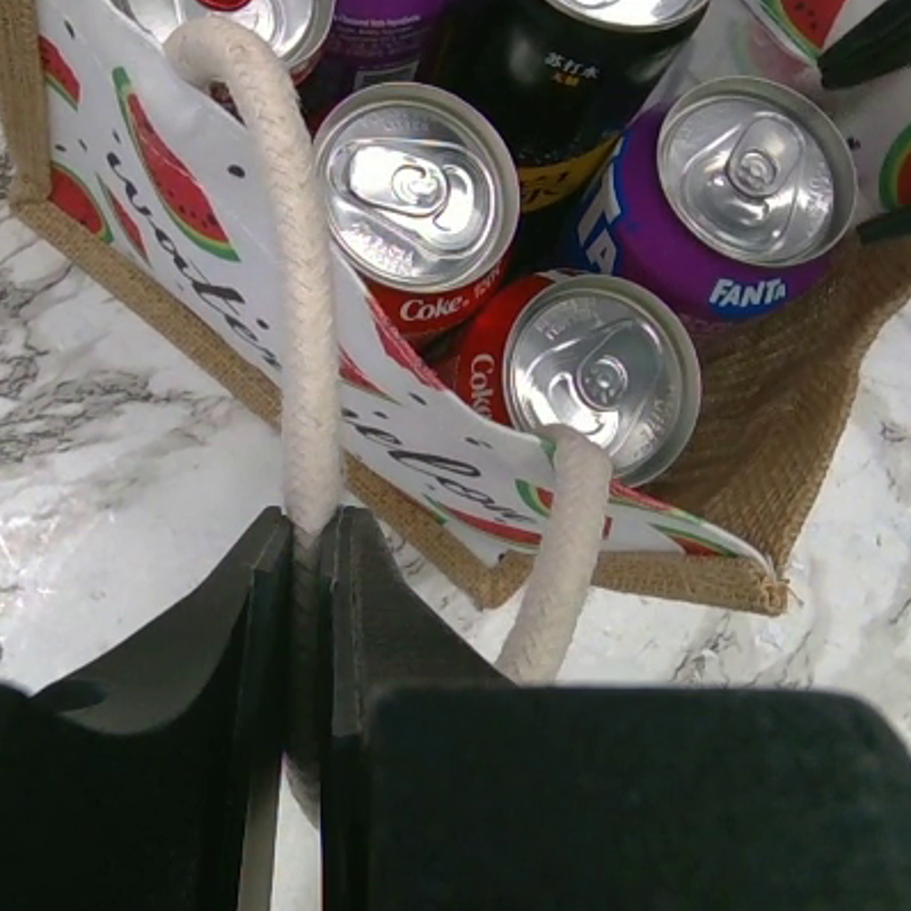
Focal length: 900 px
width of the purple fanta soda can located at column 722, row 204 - 6.0 cm
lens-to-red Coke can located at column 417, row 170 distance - 21.8 cm
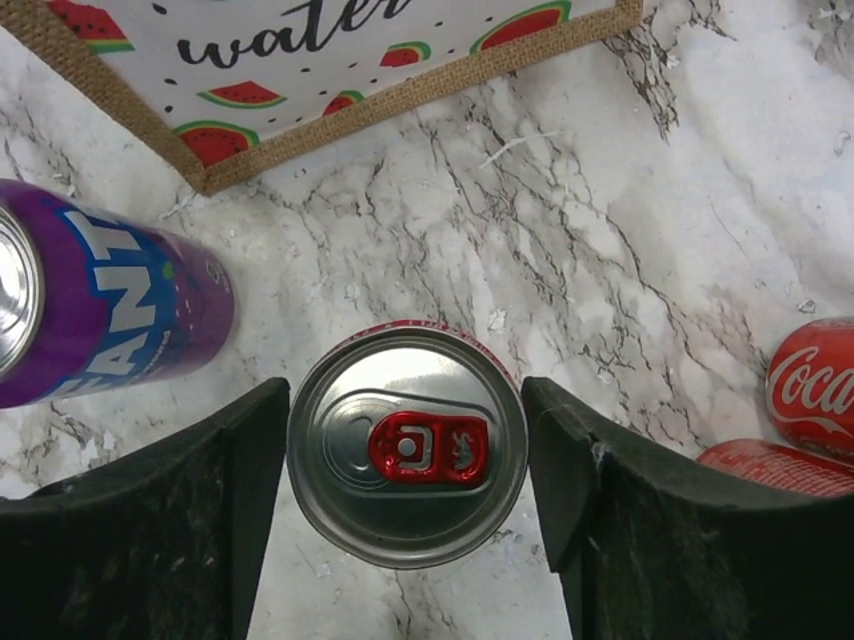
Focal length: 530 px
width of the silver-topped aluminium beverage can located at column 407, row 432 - 5.1 cm
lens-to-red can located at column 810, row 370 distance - 20.8 cm
